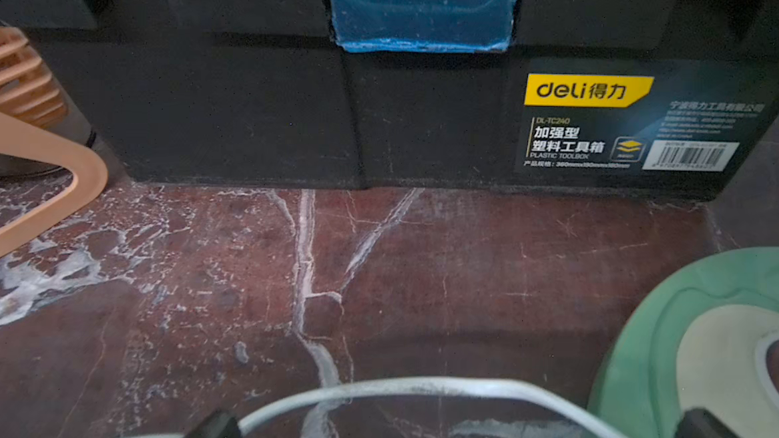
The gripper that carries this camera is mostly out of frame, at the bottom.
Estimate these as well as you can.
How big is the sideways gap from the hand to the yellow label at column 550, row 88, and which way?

That's 3.9 centimeters to the right.

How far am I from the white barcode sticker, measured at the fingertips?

The gap is 17.9 centimeters.

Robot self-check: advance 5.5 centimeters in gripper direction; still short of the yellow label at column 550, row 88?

Yes.

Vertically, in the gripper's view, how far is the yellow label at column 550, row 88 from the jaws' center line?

3.3 centimeters up in the wrist view.

